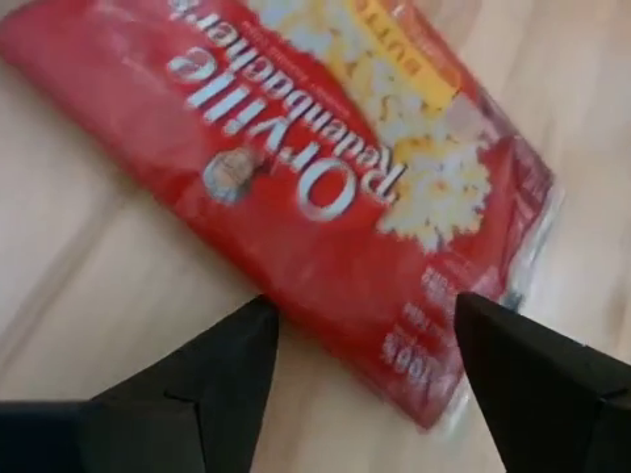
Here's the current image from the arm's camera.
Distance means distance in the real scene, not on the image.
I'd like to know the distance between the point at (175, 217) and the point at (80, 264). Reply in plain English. Roughly 21 millimetres in a straight line.
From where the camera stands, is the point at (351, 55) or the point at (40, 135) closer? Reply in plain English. The point at (40, 135) is the nearer one.
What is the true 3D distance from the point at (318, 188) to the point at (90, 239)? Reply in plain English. My estimate is 49 millimetres.
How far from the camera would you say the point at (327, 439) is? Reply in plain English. It's 101 millimetres away.
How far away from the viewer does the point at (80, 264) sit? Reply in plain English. Maybe 85 millimetres.
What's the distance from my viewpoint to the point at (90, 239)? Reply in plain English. Its depth is about 86 millimetres.
